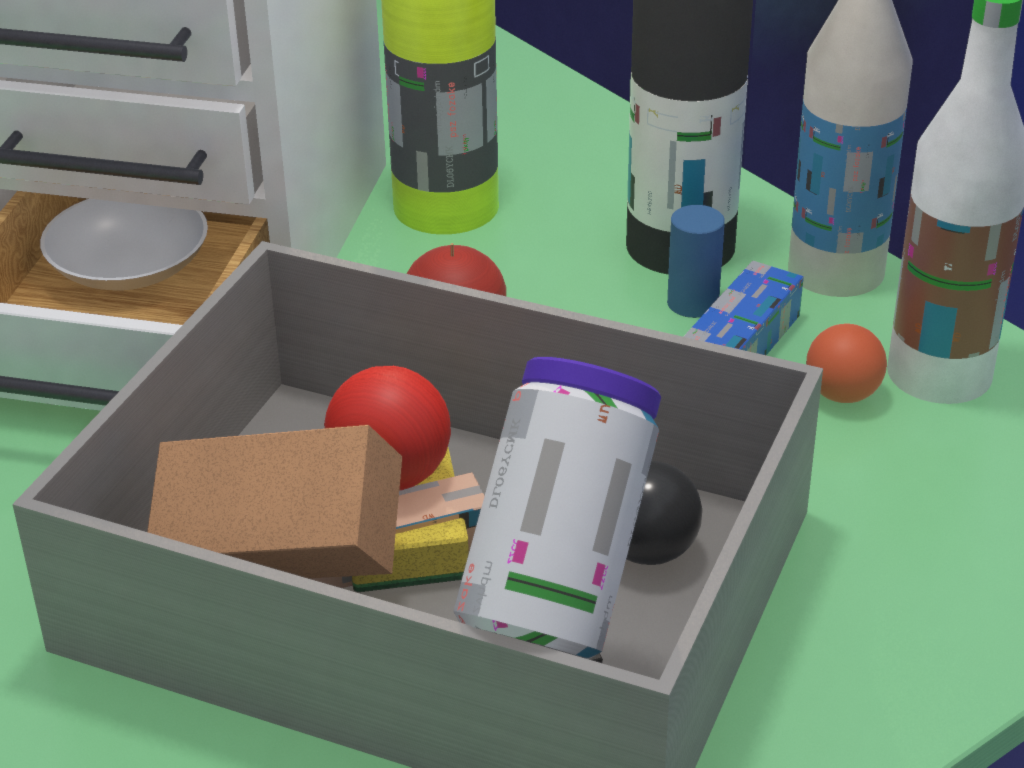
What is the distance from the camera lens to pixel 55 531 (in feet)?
3.548

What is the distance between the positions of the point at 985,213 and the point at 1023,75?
1.944 m

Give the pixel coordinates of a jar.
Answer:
(560, 506)

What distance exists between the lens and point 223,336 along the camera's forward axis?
1263 mm

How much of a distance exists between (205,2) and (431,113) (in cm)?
25.1

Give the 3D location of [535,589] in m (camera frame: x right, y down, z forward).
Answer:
(0.012, 0.108, 0.981)

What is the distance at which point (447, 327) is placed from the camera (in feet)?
4.166

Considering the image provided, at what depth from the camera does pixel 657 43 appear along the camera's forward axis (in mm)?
1364

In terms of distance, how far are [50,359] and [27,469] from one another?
3.06 inches

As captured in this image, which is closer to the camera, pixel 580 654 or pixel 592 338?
pixel 580 654

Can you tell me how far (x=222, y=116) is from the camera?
4.303 feet

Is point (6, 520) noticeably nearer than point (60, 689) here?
No

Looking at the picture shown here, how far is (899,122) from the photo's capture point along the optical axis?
1.373 meters

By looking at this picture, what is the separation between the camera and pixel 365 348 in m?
1.311

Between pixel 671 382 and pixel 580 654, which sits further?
pixel 671 382

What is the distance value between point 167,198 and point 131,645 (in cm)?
39.5

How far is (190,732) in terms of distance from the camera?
1.101m

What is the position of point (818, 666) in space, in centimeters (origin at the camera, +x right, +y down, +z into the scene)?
(18.6, 17.2, 113.7)

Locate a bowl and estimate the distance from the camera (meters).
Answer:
[122,243], 1.480 meters
